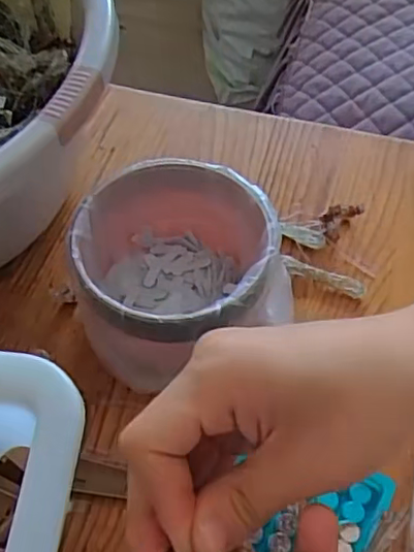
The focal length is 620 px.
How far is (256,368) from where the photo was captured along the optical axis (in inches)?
7.28

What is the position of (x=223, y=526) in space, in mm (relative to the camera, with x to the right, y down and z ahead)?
(5, 76, 182)

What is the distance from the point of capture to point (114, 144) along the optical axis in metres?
0.510

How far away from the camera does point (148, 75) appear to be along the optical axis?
5.105 ft

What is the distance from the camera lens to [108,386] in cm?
39.0

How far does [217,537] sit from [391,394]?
68 mm

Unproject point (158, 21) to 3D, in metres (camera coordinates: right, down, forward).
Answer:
(-0.112, -0.586, 1.491)

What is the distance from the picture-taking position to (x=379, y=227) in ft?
1.531

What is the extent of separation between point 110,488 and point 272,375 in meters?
0.203

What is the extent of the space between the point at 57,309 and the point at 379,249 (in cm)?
23.5

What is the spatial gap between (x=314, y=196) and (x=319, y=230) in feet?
0.126

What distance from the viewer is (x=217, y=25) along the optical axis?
1303 millimetres

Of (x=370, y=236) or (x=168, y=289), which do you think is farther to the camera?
(x=370, y=236)

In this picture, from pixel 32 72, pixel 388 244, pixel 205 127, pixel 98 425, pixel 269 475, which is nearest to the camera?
pixel 269 475

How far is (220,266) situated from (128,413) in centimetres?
11.4

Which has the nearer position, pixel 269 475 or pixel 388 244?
pixel 269 475

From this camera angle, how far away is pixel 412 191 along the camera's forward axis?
18.89 inches

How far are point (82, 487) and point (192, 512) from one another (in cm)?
18.8

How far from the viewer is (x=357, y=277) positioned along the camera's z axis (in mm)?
444

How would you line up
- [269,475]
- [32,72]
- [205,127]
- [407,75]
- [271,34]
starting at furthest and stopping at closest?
[271,34] → [407,75] → [205,127] → [32,72] → [269,475]

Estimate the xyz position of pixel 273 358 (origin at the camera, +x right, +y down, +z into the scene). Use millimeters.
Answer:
(20, 26, 189)

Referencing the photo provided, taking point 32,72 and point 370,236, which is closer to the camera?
point 32,72

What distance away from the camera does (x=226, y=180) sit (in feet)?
1.268
